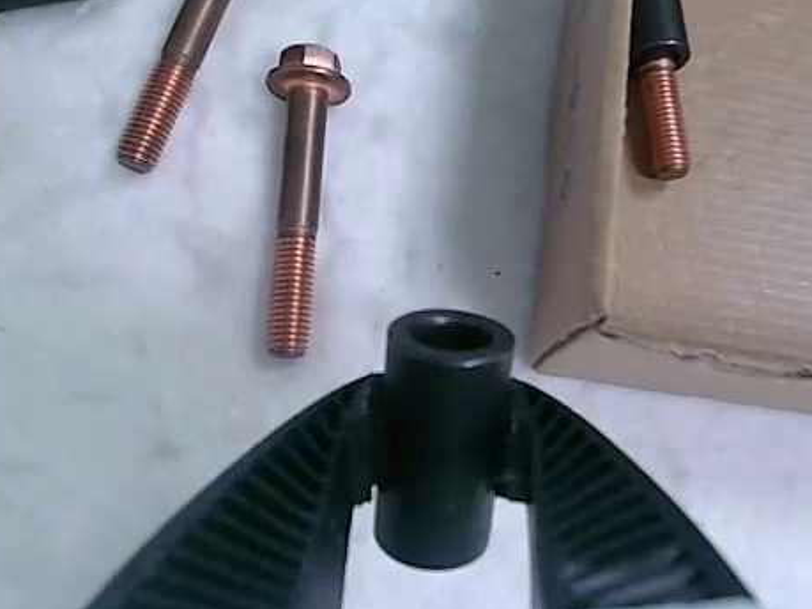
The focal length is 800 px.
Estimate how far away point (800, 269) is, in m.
0.206
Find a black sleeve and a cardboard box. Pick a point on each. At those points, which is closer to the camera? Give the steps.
Black sleeve: at (446, 369), depth ≈ 11.4 cm
Cardboard box: at (586, 121), depth ≈ 17.1 cm
Comparison: 11.4 < 17.1
Answer: black sleeve
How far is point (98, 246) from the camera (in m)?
0.187
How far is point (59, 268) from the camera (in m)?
0.184
